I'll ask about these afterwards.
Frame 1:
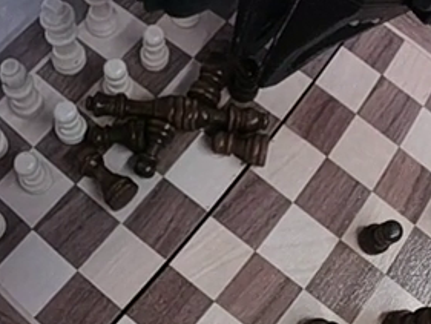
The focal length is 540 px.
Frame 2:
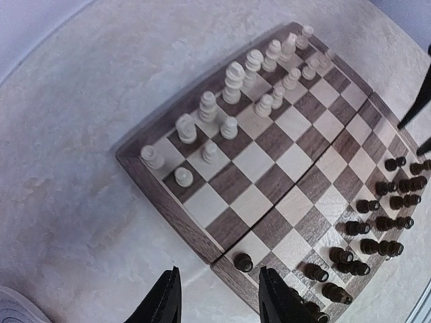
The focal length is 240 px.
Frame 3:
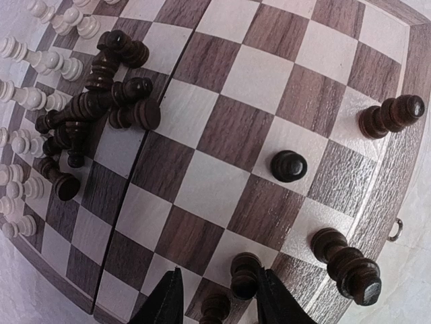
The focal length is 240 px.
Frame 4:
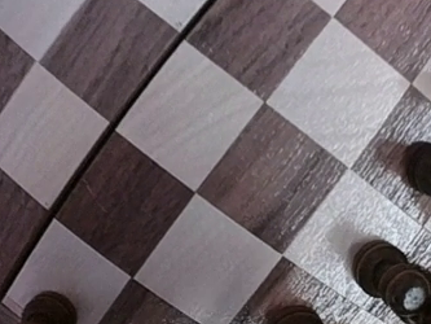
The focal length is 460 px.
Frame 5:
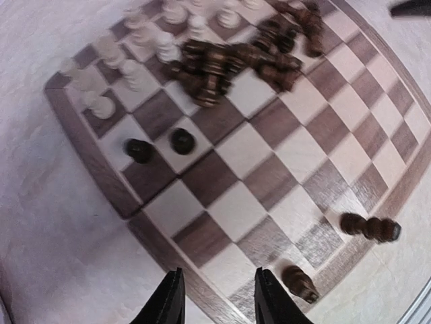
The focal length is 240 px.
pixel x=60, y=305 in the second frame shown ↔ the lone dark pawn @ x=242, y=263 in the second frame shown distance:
8.8 inches
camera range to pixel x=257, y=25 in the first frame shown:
9.3 inches
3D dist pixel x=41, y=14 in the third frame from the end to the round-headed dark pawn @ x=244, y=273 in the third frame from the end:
7.9 inches
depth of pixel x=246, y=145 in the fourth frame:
4.8 inches
